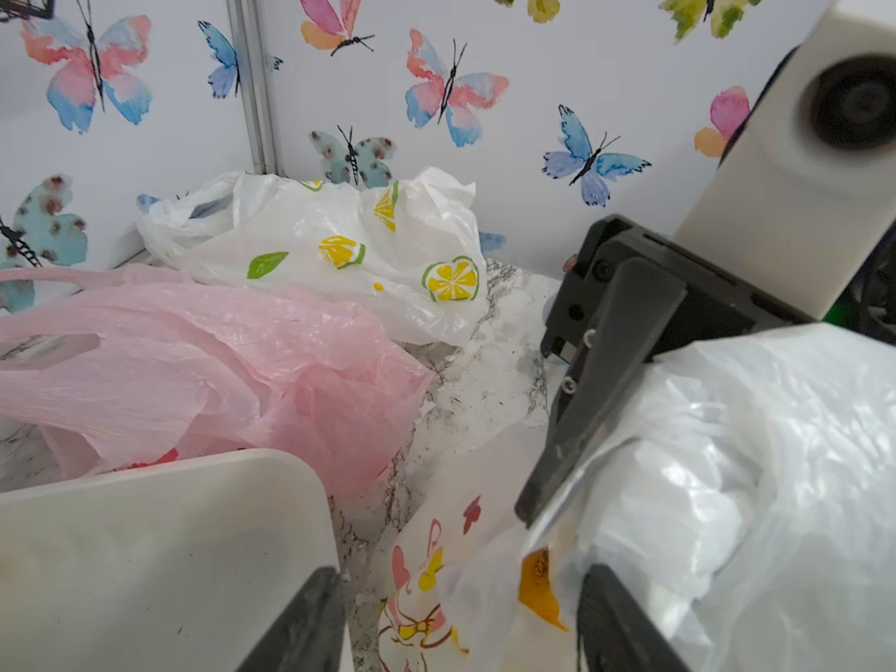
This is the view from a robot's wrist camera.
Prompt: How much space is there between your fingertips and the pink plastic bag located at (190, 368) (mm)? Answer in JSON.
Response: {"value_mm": 251}

